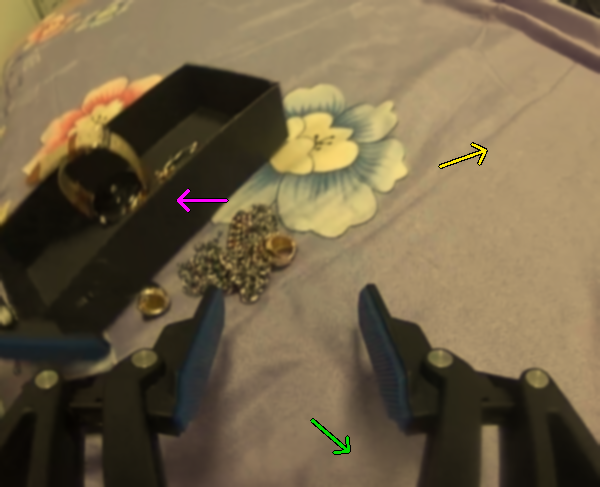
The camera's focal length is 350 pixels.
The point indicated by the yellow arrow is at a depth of 0.19m.
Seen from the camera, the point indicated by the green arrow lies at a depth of 0.11m.
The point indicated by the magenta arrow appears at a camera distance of 0.17m.
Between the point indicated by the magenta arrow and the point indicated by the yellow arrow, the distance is 0.18m.
